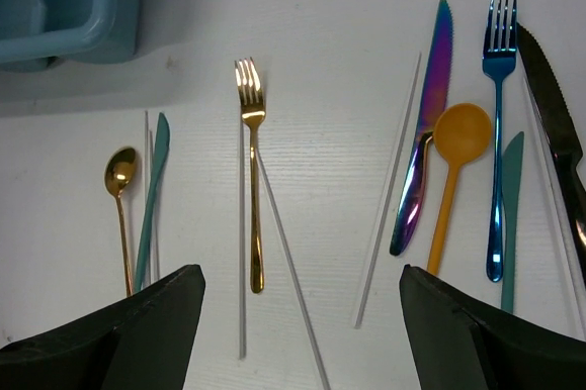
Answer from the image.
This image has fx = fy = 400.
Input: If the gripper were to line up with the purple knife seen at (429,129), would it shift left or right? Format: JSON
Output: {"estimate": "right"}
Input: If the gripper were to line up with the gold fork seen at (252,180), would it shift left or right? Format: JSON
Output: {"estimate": "left"}
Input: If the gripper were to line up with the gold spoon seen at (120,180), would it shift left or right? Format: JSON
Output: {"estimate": "left"}
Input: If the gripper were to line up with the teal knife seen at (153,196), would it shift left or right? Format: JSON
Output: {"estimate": "left"}
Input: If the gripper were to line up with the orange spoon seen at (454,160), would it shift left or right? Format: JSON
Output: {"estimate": "right"}
